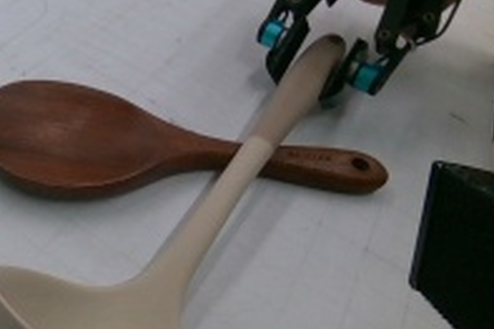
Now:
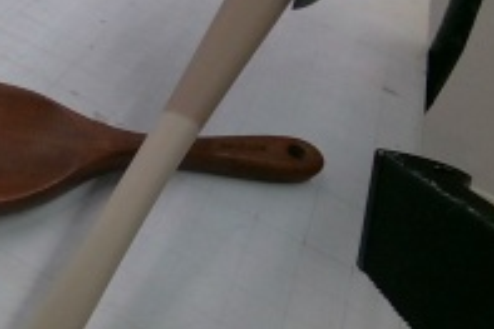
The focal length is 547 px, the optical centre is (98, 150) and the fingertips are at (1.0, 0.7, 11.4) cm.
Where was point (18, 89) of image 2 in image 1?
[104, 93]
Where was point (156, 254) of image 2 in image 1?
[226, 247]
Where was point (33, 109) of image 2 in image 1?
[116, 111]
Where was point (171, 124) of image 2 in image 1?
[254, 145]
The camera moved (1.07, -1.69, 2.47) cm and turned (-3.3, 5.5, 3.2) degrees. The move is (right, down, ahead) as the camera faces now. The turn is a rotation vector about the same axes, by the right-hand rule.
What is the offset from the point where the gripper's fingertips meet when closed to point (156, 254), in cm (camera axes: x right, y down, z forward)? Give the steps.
Same point in image 1: (226, 247)
Lens distortion: small
With the camera's turn undone = (226, 247) rotated by (3.3, -5.5, -3.2) degrees = (175, 208)
Parallax in y = 208 − 254 = -46 px
Pixels from centre = 208 − 150 = 58 px
Depth = (focal length × move down − pixels from centre × move ahead) / parallax = (547 × (-1.69) − 58 × 2.47) / (-46) = (-924.43 − 143.26) / (-46) = -1067.69 / (-46) = 23.2 cm
Right of the camera = (x − centre x) × depth / focal length = (156 − 98) × 23.2 / 547 = 2.5 cm
Down from the camera = (y − centre y) × depth / focal length = (254 − 150) × 23.2 / 547 = 4.4 cm
From the fingertips = (right, down, depth) − fingertips = (2.5, 4.4, 23.2) − (1.0, 0.7, 11.4) = (1.5, 3.7, 11.8) cm
If I closed now, would that point be between the fingertips? no
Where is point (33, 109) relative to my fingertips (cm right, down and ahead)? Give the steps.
Same point in image 1: (116, 111)
Lens distortion: small
With the camera's turn undone = (116, 111) rotated by (3.3, -5.5, -3.2) degrees = (60, 80)
Parallax in y = 80 − 109 = -29 px
Pixels from centre = 80 − 150 = -70 px
Depth = (focal length × move down − pixels from centre × move ahead) / parallax = (547 × (-1.69) − (-70) × 2.47) / (-29) = (-924.43 − (-172.9)) / (-29) = -751.53 / (-29) = 25.9 cm
Right of the camera = (x − centre x) × depth / focal length = (33 − 98) × 25.9 / 547 = -3.1 cm
Down from the camera = (y − centre y) × depth / focal length = (109 − 150) × 25.9 / 547 = -1.9 cm
From the fingertips = (right, down, depth) − fingertips = (-3.1, -1.9, 25.9) − (1.0, 0.7, 11.4) = (-4.1, -2.6, 14.5) cm
If I closed now, would that point be between the fingertips? no
